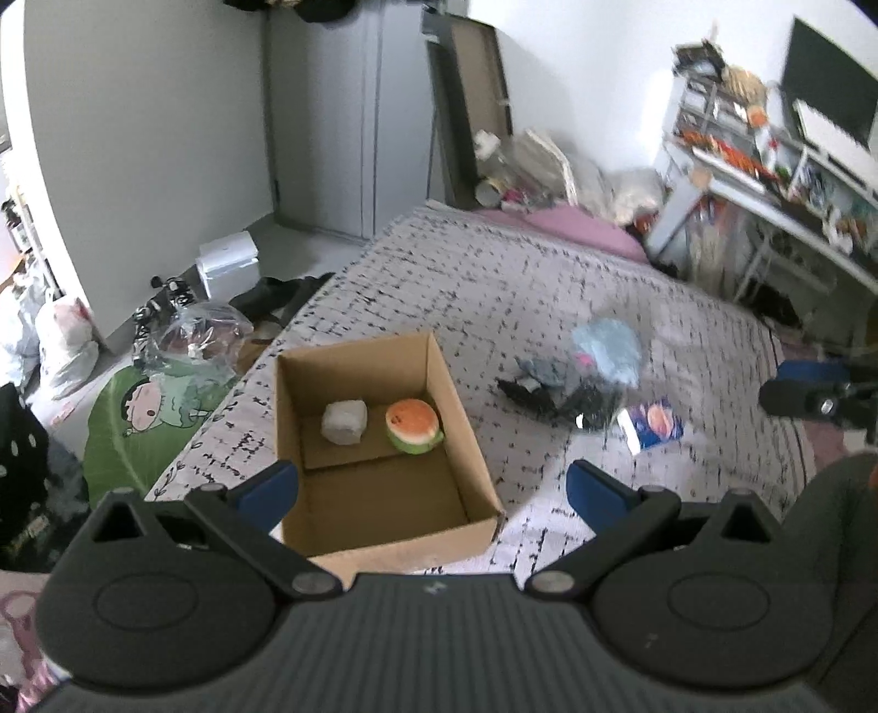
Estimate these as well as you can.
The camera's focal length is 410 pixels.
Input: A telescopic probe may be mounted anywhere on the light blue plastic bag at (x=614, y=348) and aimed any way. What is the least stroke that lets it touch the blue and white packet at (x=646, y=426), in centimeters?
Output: 2.8 centimeters
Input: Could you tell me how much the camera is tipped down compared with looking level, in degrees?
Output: 45°
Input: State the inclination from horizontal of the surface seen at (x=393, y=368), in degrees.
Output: 84°
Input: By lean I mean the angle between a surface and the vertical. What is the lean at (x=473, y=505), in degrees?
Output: 2°
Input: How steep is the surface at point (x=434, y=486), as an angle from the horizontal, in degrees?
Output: 2°
